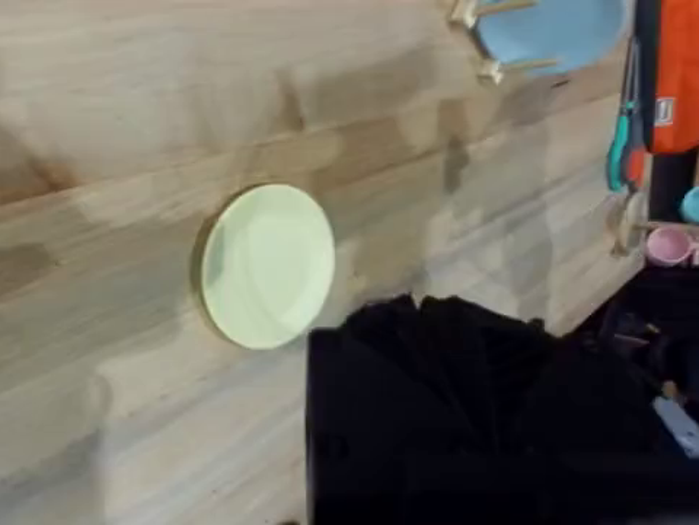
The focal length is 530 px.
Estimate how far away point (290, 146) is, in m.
0.37
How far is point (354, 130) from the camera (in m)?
0.41
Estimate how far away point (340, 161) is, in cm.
40.6
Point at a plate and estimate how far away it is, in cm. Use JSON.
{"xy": [268, 250], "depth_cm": 36.9}
